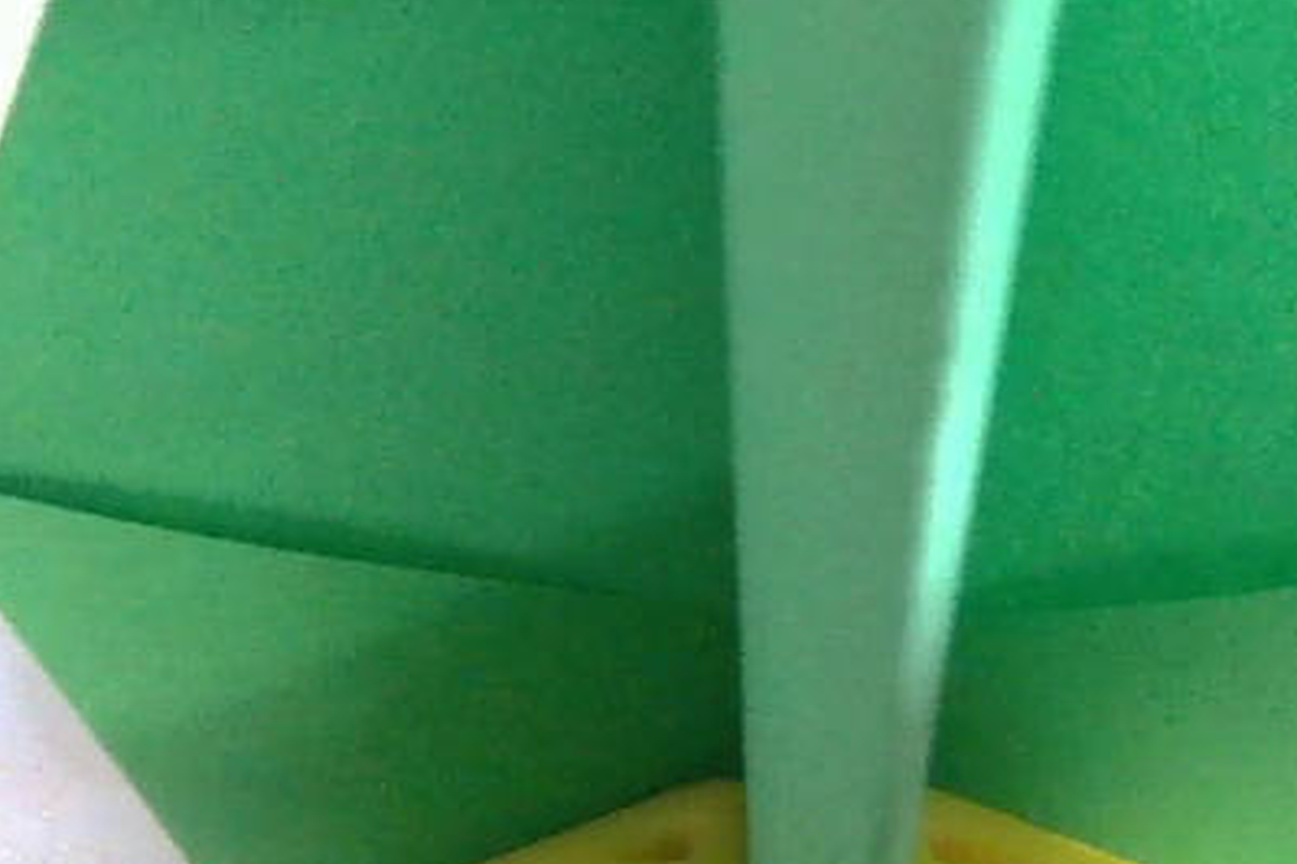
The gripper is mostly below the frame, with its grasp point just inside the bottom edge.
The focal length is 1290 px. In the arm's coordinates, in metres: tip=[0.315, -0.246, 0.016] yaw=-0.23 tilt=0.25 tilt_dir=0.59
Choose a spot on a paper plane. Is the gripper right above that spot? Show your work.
Paper plane: pixel (402, 236)
Where the gripper would land: (805, 816)
Gap right in the image ≈ -0.024 m
Gap up in the image ≈ 0.047 m
Image right, in the arm's axes = (cos(yaw), sin(yaw)) = (cos(-0.23), sin(-0.23)) = (0.974, -0.228)
Image up, in the arm's axes = (-sin(yaw), cos(yaw)) = (0.228, 0.974)
Move = gap right * image right + gap up * image up = -0.024 * (0.974, -0.228) + 0.047 * (0.228, 0.974) = (-0.013, 0.051) m
Goal = tip + move = (0.315, -0.246) + (-0.013, 0.051) = (0.302, -0.195) m
Distance to move = sqrt((-0.013)^2 + 0.051^2) = 0.053 m
Lined up (within 0.02 m)? 0.053 >= 0.02, so no
